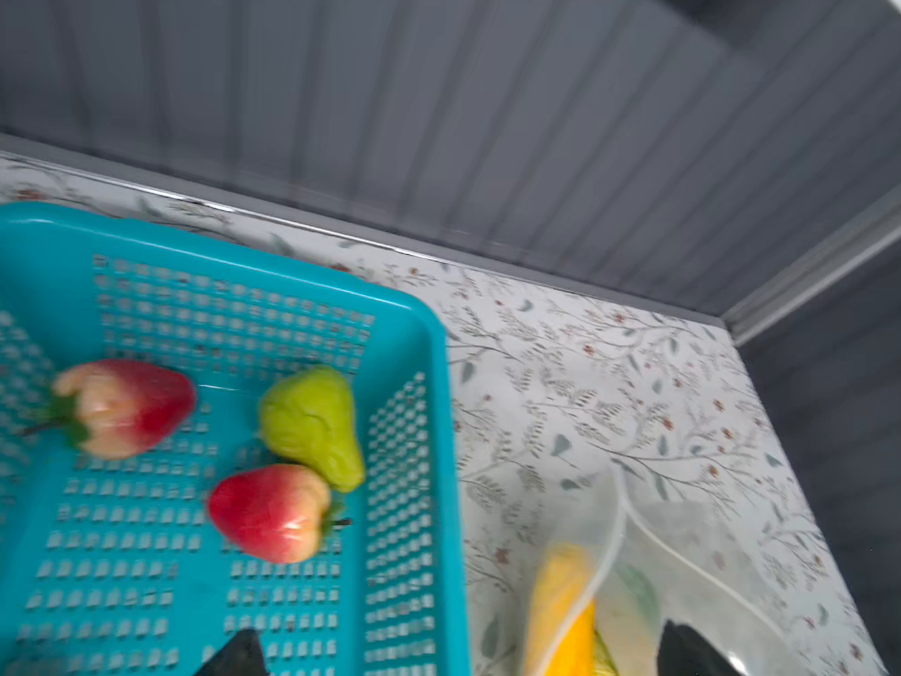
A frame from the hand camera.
the red fruit at 269,503 grip opening = 7 cm
sensor-to-teal basket at 7,563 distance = 25 cm
